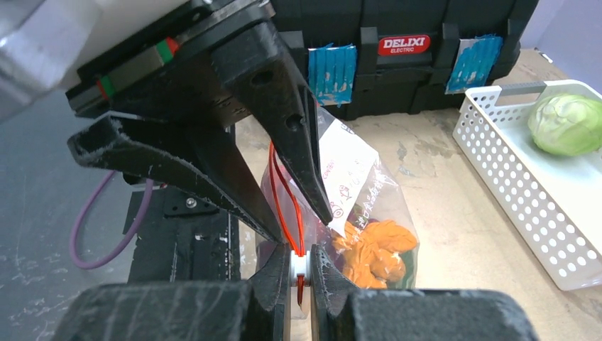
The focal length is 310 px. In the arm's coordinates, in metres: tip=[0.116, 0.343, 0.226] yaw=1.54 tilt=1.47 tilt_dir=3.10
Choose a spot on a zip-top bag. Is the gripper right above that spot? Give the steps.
Zip-top bag: pixel (362, 214)
Going straight down, the gripper lands: below the image
Gap right in the image ≈ 0.047 m
Gap up in the image ≈ 0.061 m
Image right, in the arm's axes = (cos(yaw), sin(yaw)) = (cos(1.54), sin(1.54)) = (0.031, 1.000)
Image up, in the arm's axes = (-sin(yaw), cos(yaw)) = (-1.000, 0.031)
Move = gap right × image right + gap up × image up = 0.047 × (0.031, 1.000) + 0.061 × (-1.000, 0.031) = (-0.060, 0.049) m
Goal = tip + move = (0.116, 0.343) + (-0.060, 0.049) = (0.056, 0.392) m
Length of the move = √((-0.060)² + 0.049²) = 0.077 m
Lined up (within 0.02 m)? 0.077 ≥ 0.02, so no
